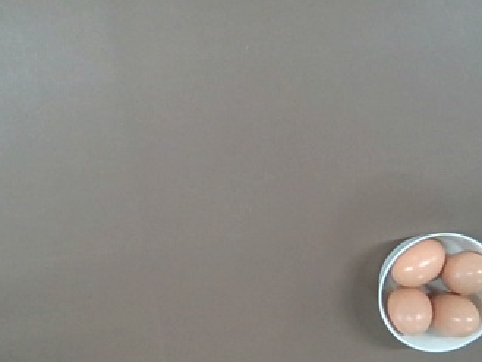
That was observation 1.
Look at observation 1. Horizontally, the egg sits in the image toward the right.
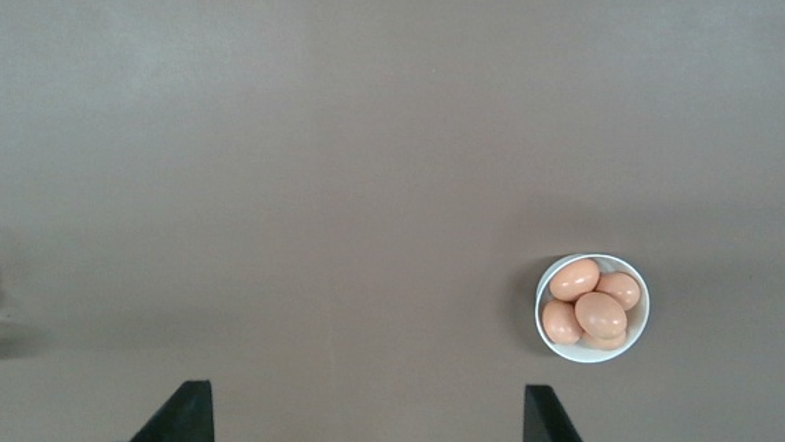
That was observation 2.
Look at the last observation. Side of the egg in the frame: right.
